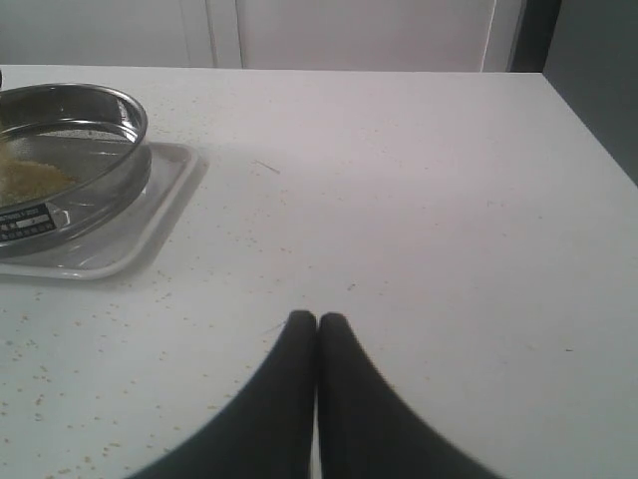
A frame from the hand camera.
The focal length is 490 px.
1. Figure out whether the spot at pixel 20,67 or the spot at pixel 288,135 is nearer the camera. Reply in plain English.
Comparing the spot at pixel 288,135 with the spot at pixel 20,67, the nearer to the camera is the spot at pixel 288,135.
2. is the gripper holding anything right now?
no, nothing
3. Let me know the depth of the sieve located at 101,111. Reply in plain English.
The distance from the camera to the sieve located at 101,111 comes out to 49.9 centimeters.
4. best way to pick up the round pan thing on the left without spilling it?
Grip it by the rim and keep it level so the loose contents don't spill.
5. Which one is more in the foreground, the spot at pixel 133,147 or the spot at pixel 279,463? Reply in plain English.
Between the spot at pixel 279,463 and the spot at pixel 133,147, the nearer to the camera turns out to be the spot at pixel 279,463.
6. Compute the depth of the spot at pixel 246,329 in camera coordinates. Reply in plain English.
The spot at pixel 246,329 lies at roughly 31.7 centimeters from the camera.
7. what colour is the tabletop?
white, with small brownish specks
